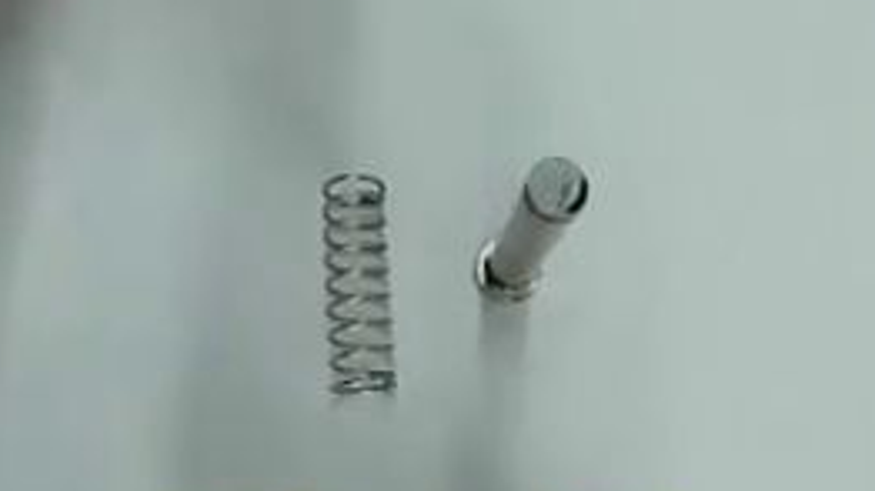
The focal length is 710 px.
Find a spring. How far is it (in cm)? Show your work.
Location: (359, 278)
Edges: (354, 174), (363, 391)
Span in the image = sqrt((363 - 354)**2 + (391 - 174)**2) = 217 px
True span ~ 5.9 cm
Distance = focal length * true span / span in the image = 710 * 5.9 / 217 = 19.3 cm
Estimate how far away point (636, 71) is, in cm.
21.1
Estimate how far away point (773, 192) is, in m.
0.199
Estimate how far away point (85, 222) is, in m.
0.185
